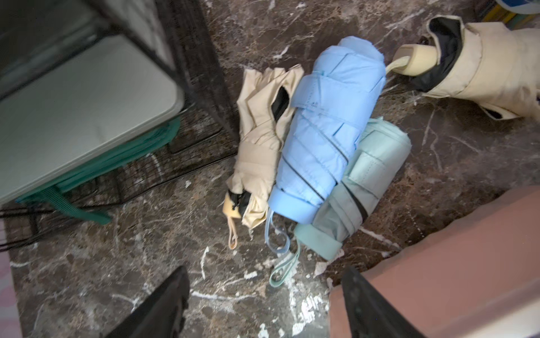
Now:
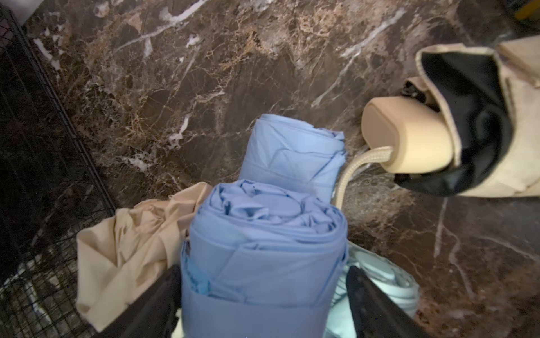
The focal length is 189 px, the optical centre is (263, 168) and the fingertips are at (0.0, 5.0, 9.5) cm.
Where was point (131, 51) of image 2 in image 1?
[260, 5]
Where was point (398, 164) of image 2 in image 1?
[411, 65]
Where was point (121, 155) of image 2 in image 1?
[238, 63]
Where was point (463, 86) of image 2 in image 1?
[445, 32]
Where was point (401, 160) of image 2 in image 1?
[412, 63]
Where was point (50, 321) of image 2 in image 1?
[158, 164]
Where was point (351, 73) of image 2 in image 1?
[390, 37]
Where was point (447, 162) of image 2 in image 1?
[434, 63]
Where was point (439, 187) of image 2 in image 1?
[429, 77]
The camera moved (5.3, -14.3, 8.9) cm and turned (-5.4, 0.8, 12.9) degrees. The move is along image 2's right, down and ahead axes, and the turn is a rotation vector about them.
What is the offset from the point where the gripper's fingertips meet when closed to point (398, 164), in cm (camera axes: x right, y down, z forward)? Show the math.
In image 1: (411, 65)
Lens distortion: small, but non-square pixels can throw off triangulation
Depth ≈ 9.2 cm
Right of the camera = (x - centre x) × depth / focal length = (398 - 263) × 9.2 / 189 = 6.6 cm
Down from the camera = (y - centre y) × depth / focal length = (164 - 168) × 9.2 / 189 = -0.2 cm
From the fingertips = (right, down, depth) - fingertips = (6.6, -0.2, 9.2) - (0.0, 5.0, 9.5) = (6.6, -5.2, -0.3) cm
Would closing now pinch that exact spot? no
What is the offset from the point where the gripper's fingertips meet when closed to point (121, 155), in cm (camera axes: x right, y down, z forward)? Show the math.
In image 1: (238, 63)
Lens distortion: small, but non-square pixels can throw off triangulation
Depth ≈ 16.7 cm
Right of the camera ≈ -12.6 cm
Down from the camera ≈ -1.0 cm
From the fingertips = (right, down, depth) - fingertips = (-12.6, -1.0, 16.7) - (0.0, 5.0, 9.5) = (-12.6, -6.0, 7.2) cm
Would closing now pinch that exact spot? no
